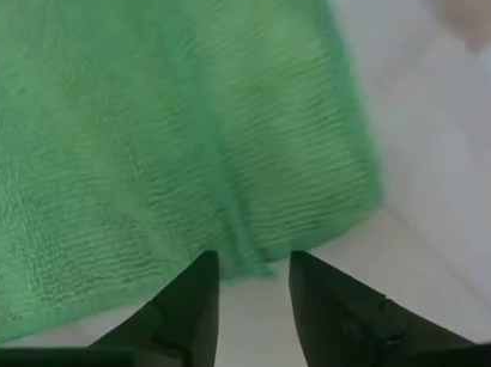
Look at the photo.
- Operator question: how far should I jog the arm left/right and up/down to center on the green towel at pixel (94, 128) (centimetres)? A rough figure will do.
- 5 cm left, 4 cm up
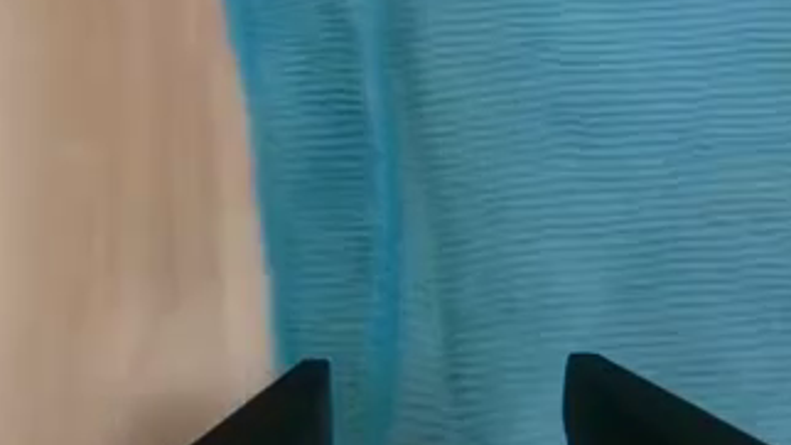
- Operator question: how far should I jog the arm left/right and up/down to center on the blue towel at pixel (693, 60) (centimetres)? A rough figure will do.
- 5 cm right, 4 cm up
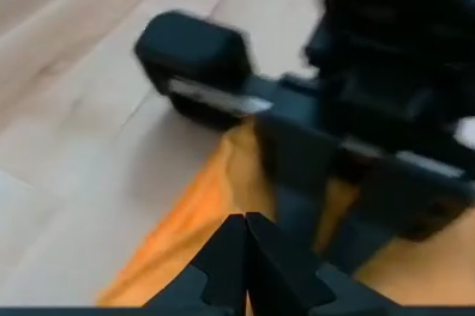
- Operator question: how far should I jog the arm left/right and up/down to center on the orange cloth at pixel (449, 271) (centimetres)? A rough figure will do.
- 9 cm right, 4 cm down
